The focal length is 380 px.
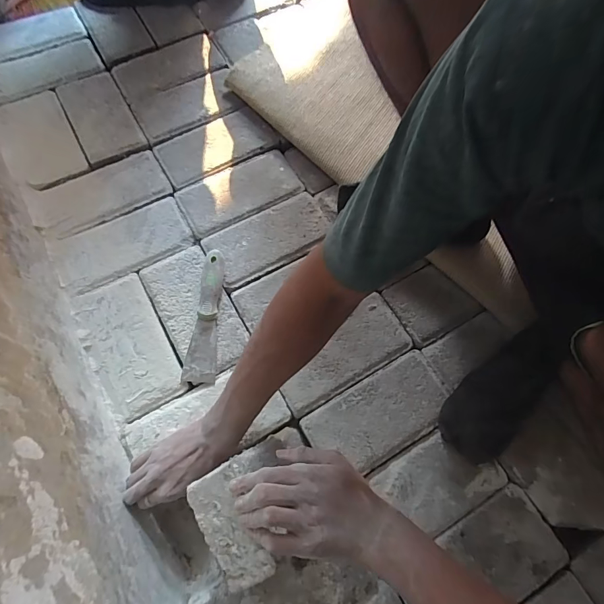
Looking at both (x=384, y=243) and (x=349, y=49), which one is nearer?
(x=384, y=243)

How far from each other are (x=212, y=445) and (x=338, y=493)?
17.7 centimetres

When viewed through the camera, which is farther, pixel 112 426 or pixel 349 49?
pixel 349 49

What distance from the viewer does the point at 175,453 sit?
0.46 m

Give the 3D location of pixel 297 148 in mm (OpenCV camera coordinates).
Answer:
(-8, -275, 687)

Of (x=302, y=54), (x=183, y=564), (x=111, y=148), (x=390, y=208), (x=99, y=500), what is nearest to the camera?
(x=390, y=208)

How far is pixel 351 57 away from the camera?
762mm

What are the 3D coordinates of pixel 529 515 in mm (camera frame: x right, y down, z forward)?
(303, 285, 510)

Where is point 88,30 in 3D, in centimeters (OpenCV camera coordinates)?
(-45.4, -57.6, 81.3)

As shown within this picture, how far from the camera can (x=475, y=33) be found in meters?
0.18

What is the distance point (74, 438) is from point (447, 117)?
470mm

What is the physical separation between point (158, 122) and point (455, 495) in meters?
0.78

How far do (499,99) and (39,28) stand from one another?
1.03 m

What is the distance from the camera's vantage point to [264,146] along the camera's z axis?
694 millimetres

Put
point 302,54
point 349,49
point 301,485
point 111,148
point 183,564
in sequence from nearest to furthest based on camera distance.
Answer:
1. point 301,485
2. point 183,564
3. point 111,148
4. point 349,49
5. point 302,54

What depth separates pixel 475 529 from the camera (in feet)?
1.65

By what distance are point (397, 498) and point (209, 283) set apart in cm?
40.1

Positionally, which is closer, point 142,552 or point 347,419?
point 142,552

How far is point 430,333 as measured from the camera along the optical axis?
1.933ft

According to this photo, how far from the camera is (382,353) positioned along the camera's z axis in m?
0.58

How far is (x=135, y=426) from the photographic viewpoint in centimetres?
52.9

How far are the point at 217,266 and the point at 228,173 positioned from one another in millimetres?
193

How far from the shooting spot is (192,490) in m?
0.38
